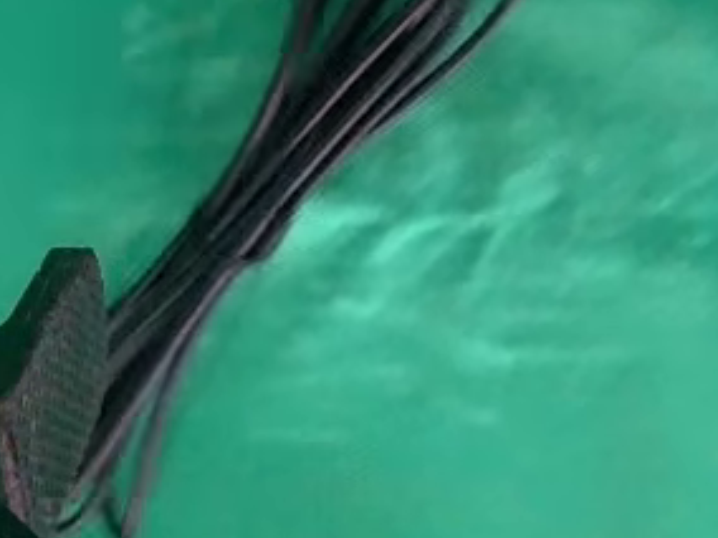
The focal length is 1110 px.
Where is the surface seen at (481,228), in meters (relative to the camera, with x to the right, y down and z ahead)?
(0.025, -0.008, 0.225)

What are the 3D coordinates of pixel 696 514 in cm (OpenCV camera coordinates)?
(7.6, 5.5, 24.7)

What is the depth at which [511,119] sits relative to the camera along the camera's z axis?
220mm

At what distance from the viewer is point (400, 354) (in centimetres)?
23.0

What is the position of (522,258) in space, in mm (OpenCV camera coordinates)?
(34, -2, 227)

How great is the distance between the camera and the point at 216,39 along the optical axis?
21.1cm

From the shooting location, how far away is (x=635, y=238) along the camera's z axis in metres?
0.229

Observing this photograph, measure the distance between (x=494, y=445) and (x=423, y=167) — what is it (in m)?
0.063

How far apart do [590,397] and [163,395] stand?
90 mm

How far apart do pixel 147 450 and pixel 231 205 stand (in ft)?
0.178

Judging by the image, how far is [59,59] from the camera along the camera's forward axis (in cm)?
21.0

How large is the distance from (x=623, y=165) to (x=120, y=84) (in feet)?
0.334

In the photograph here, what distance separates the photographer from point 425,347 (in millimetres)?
230

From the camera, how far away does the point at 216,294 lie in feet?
0.730

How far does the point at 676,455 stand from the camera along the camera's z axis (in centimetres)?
24.3

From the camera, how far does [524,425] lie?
0.778 ft

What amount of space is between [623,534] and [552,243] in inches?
2.74

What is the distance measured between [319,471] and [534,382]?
0.049m
